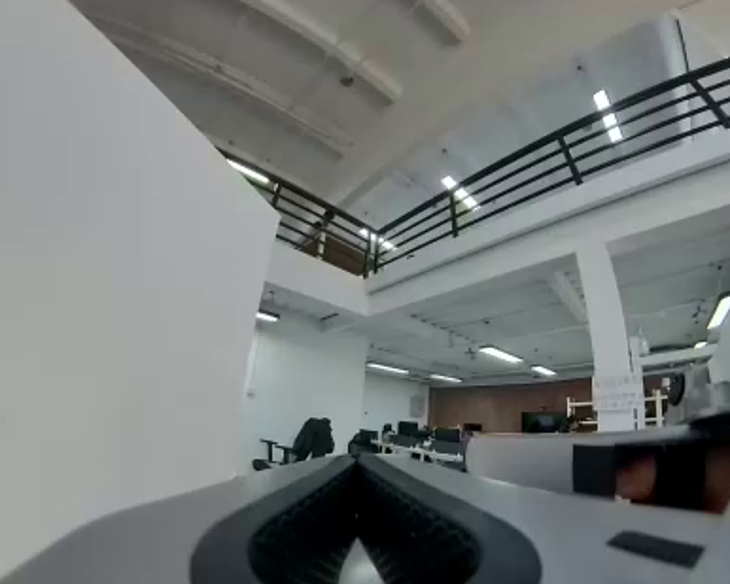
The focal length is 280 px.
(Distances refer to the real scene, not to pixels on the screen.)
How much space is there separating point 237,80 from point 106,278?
5206mm

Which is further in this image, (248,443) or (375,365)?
(375,365)

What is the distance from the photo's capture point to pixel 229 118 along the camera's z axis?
16.012 ft

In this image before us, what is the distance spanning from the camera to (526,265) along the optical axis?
6.939ft

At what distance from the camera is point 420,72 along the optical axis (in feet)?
13.933

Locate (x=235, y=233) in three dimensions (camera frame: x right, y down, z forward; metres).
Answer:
(-0.524, -0.246, 1.096)

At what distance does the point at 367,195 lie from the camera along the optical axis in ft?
21.656

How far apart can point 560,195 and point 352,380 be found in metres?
3.998

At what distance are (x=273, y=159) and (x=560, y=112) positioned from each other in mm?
5830

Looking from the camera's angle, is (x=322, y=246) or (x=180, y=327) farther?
(x=322, y=246)

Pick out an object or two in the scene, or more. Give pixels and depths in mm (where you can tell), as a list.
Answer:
- plain white wall [38, 269]
- black balcony railing [660, 118]
- white column [609, 337]: 1477 mm

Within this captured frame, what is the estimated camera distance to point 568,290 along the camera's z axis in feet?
8.512

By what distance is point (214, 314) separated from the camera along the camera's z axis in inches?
37.77

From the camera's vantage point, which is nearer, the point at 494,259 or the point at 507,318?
the point at 494,259

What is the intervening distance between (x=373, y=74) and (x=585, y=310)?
187.37 inches

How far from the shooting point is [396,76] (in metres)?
4.377

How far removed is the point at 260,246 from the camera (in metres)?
1.160

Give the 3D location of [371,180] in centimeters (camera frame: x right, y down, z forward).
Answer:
(12.3, -199.6, 497.1)
